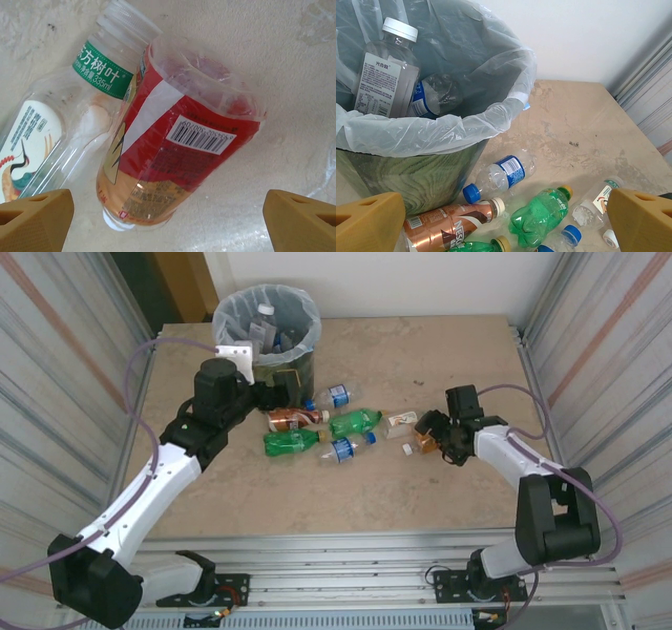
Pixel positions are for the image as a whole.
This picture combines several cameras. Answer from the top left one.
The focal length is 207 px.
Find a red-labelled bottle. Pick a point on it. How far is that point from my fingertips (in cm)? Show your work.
Where the fingertips would meet: at (168, 199), depth: about 9.4 cm
Red-labelled bottle: at (173, 162), depth: about 8.5 cm
Ahead = object depth - fingertip depth = 8.5 - 9.4 = -0.9 cm
Right of the fingertips: about 0.2 cm
Down from the fingertips: about -1.8 cm
Distance = sqrt(ahead^2 + right^2 + down^2) = sqrt((-0.9)^2 + 0.2^2 + (-1.8)^2) = 2.0 cm
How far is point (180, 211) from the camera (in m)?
0.158
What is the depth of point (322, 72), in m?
0.112
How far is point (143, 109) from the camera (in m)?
0.079
